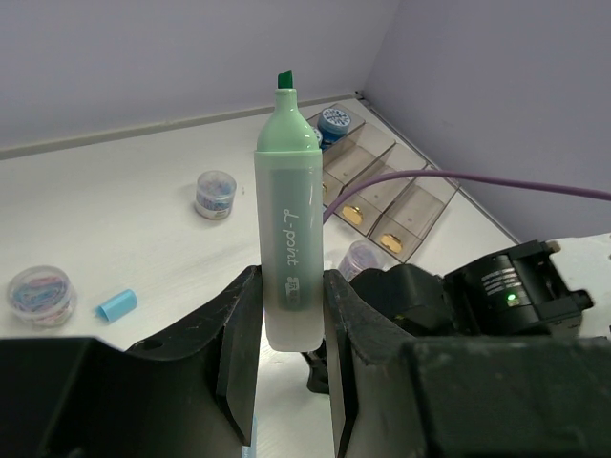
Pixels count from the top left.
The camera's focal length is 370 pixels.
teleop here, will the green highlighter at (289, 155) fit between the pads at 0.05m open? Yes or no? Yes
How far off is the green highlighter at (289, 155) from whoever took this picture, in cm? 12.4
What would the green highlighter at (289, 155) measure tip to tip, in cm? 10.3
